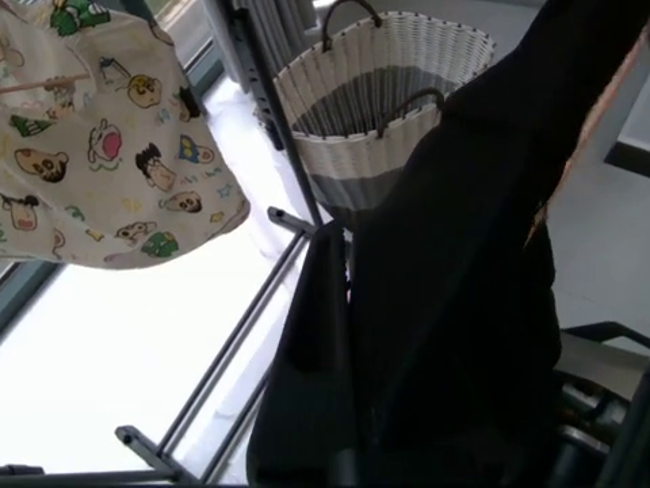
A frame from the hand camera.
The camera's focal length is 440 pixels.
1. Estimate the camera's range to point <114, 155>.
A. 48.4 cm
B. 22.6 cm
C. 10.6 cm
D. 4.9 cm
A
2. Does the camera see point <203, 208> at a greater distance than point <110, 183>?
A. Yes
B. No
A
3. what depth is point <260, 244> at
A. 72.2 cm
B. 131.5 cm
B
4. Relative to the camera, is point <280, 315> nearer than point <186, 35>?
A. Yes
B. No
A
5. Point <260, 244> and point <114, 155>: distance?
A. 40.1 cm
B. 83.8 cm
B
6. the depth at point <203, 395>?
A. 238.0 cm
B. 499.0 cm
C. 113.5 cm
C
